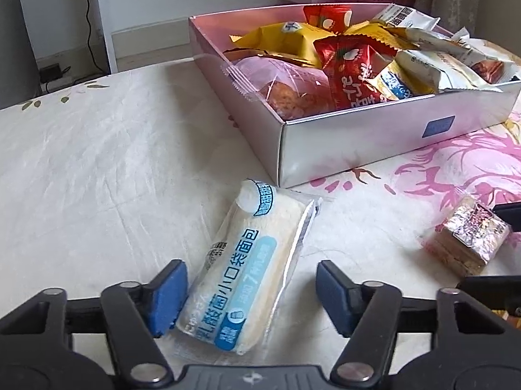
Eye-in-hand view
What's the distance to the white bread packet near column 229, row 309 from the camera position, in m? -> 0.130 meters
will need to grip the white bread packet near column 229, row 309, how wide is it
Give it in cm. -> 3.6 centimeters
